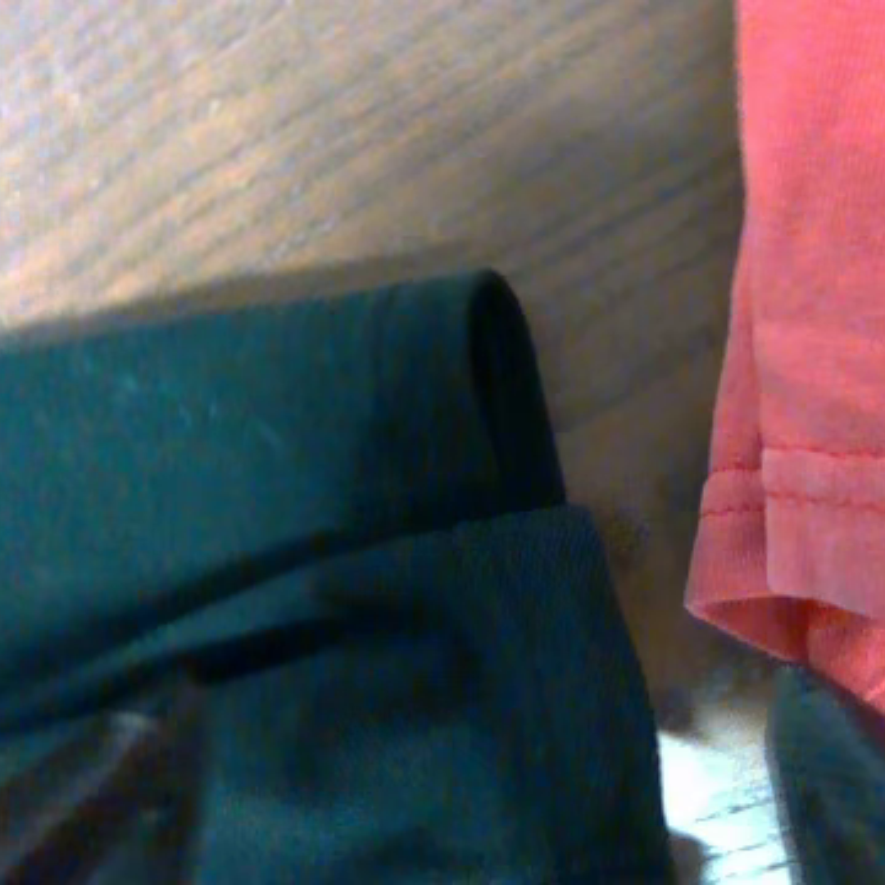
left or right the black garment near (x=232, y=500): left
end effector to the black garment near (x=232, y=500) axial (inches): 1.9
